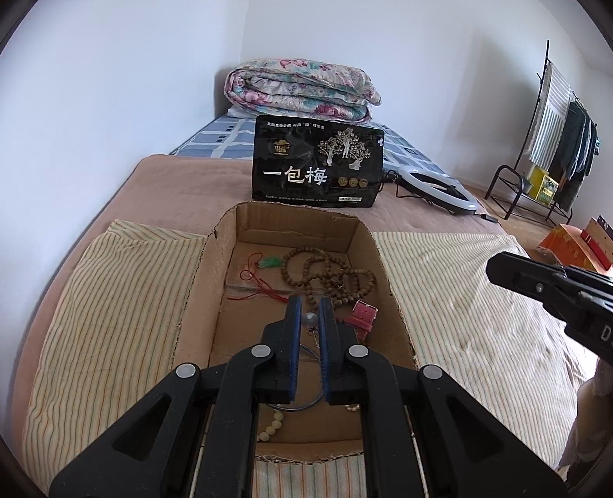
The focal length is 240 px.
* **extra depth of the folded floral quilt at (302, 91) over the striped cloth at (463, 309) (millimetres):** 660
* **extra depth of the black snack bag at (317, 164) over the shallow cardboard box at (389, 285) (millimetres):** 180
* **extra depth of the point at (266, 182) over the point at (132, 302) (millimetres):** 180
* **extra depth of the point at (342, 184) over the point at (288, 234) (millimetres):** 102
* **nearer item, the point at (246, 229) vs the point at (165, 339):** point at (165, 339)
